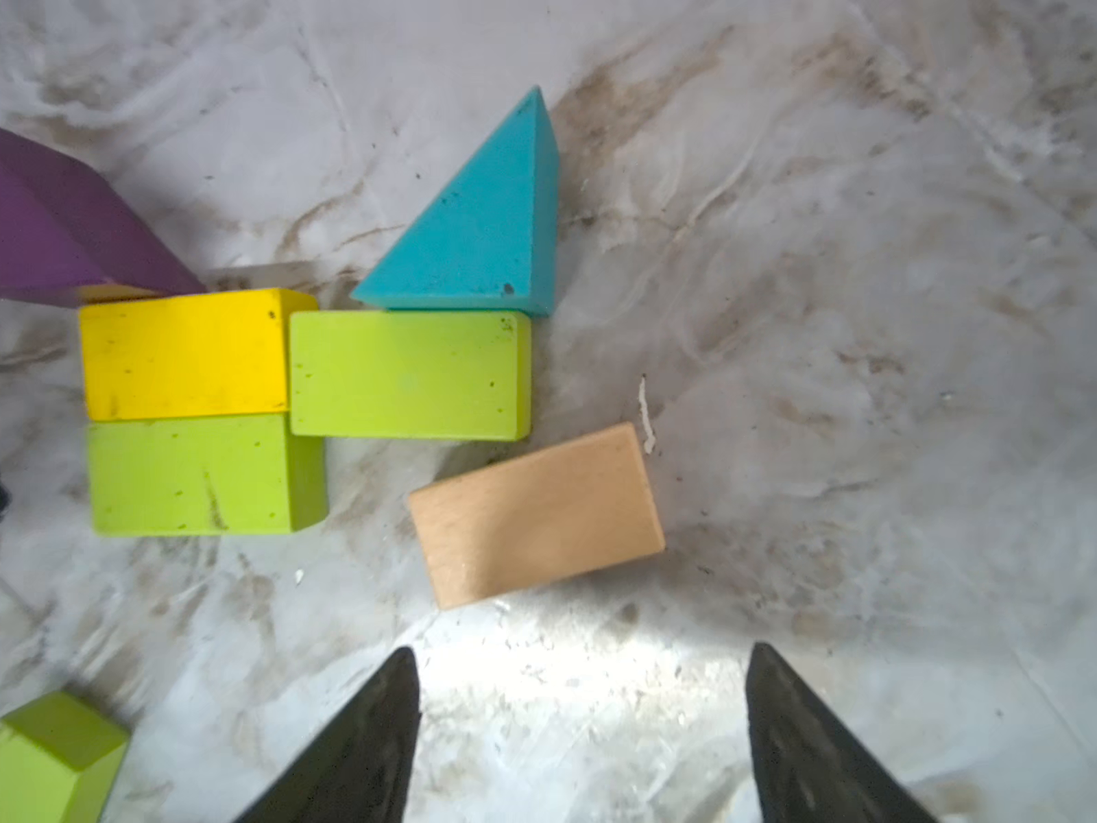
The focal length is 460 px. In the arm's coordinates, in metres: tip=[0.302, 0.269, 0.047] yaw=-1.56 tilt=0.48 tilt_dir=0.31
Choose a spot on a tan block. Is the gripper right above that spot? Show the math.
Tan block: pixel (550, 516)
Going straight down, the gripper lands at: (603, 607)
Gap right in the image ≈ -0.011 m
Gap up in the image ≈ 0.026 m
Image right, in the arm's axes = (cos(yaw), sin(yaw)) = (cos(-1.56), sin(-1.56)) = (0.011, -1.000)
Image up, in the arm's axes = (-sin(yaw), cos(yaw)) = (1.000, 0.011)
Move = gap right × image right + gap up × image up = -0.011 × (0.011, -1.000) + 0.026 × (1.000, 0.011) = (0.026, 0.011) m
New position = tip + move = (0.302, 0.269) + (0.026, 0.011) = (0.328, 0.280) m
Length of the move = √(0.026² + 0.011²) = 0.028 m
Lined up (within 0.02 m)? 0.028 ≥ 0.02, so no
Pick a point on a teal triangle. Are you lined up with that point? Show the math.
Teal triangle: pixel (472, 255)
Going straight down, the gripper lands at: (603, 607)
Gap right in the image ≈ -0.024 m
Gap up in the image ≈ 0.080 m
Image right, in the arm's axes = (cos(yaw), sin(yaw)) = (cos(-1.56), sin(-1.56)) = (0.011, -1.000)
Image up, in the arm's axes = (-sin(yaw), cos(yaw)) = (1.000, 0.011)
Move = gap right × image right + gap up × image up = -0.024 × (0.011, -1.000) + 0.080 × (1.000, 0.011) = (0.080, 0.025) m
New position = tip + move = (0.302, 0.269) + (0.080, 0.025) = (0.382, 0.294) m
Length of the move = √(0.080² + 0.025²) = 0.084 m
Lined up (within 0.02 m)? 0.084 ≥ 0.02, so no
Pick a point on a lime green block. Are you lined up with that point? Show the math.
Lime green block: pixel (184, 475)
Going straight down, the gripper lands at: (603, 607)
Gap right in the image ≈ -0.109 m
Gap up in the image ≈ 0.033 m
Image right, in the arm's axes = (cos(yaw), sin(yaw)) = (cos(-1.56), sin(-1.56)) = (0.011, -1.000)
Image up, in the arm's axes = (-sin(yaw), cos(yaw)) = (1.000, 0.011)
Move = gap right × image right + gap up × image up = -0.109 × (0.011, -1.000) + 0.033 × (1.000, 0.011) = (0.032, 0.109) m
New position = tip + move = (0.302, 0.269) + (0.032, 0.109) = (0.334, 0.378) m
Length of the move = √(0.032² + 0.109²) = 0.114 m
Lined up (within 0.02 m)? 0.114 ≥ 0.02, so no
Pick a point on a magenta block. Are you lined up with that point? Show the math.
Magenta block: pixel (56, 244)
Going straight down, the gripper lands at: (603, 607)
Gap right in the image ≈ -0.124 m
Gap up in the image ≈ 0.085 m
Image right, in the arm's axes = (cos(yaw), sin(yaw)) = (cos(-1.56), sin(-1.56)) = (0.011, -1.000)
Image up, in the arm's axes = (-sin(yaw), cos(yaw)) = (1.000, 0.011)
Move = gap right × image right + gap up × image up = -0.124 × (0.011, -1.000) + 0.085 × (1.000, 0.011) = (0.084, 0.125) m
New position = tip + move = (0.302, 0.269) + (0.084, 0.125) = (0.386, 0.394) m
Length of the move = √(0.084² + 0.125²) = 0.151 m
Lined up (within 0.02 m)? 0.151 ≥ 0.02, so no
